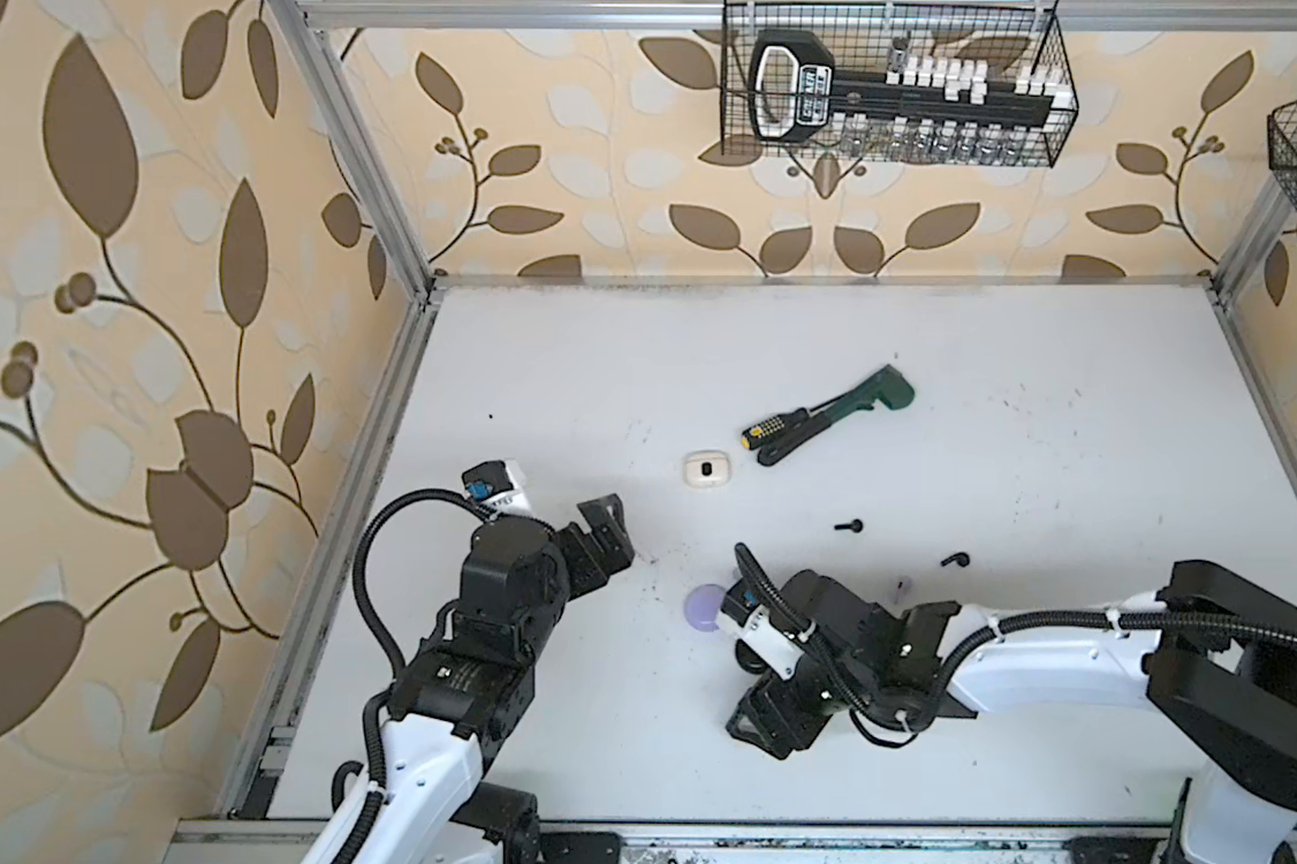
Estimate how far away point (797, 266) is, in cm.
124.6
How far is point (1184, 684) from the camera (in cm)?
45.8
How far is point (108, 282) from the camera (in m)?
0.701
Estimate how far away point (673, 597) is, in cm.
92.6
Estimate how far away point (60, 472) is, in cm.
65.0
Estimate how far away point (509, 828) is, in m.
0.648
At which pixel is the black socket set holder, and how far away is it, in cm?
(796, 86), 84.8 cm
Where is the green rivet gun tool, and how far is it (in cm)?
(771, 437), 103.2 cm
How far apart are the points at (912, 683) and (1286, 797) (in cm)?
24.1
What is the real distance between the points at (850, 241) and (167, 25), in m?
0.801
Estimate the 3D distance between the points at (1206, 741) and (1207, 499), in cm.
62.3
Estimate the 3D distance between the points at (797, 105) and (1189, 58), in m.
0.490
